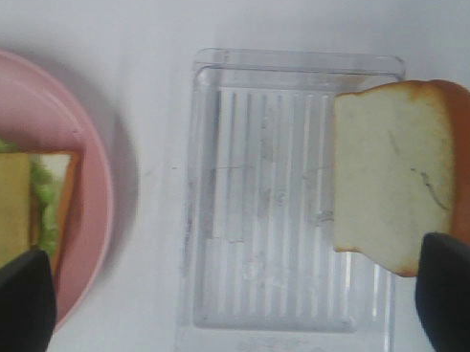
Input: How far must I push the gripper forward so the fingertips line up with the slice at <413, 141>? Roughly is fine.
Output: 5in
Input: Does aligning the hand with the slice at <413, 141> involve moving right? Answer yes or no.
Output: Yes
